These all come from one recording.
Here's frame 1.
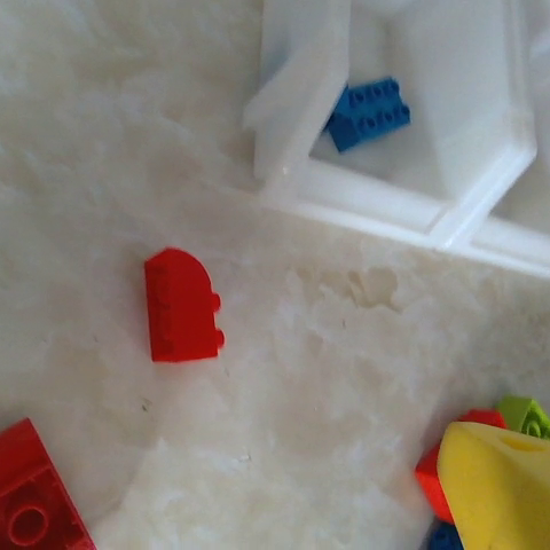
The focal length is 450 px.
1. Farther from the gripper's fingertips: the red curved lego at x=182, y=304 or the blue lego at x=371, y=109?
the blue lego
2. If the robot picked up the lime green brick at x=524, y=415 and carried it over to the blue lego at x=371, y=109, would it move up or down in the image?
up
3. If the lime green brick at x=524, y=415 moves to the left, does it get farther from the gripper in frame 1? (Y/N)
N
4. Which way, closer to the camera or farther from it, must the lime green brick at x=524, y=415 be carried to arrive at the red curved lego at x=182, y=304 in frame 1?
closer
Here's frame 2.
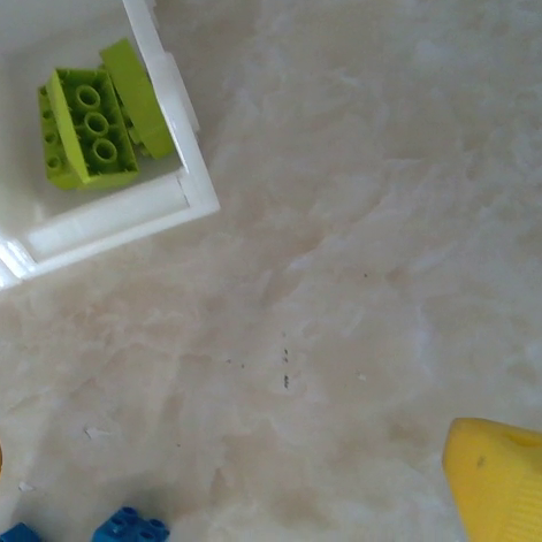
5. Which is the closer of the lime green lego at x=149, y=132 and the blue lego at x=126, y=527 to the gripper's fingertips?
the blue lego
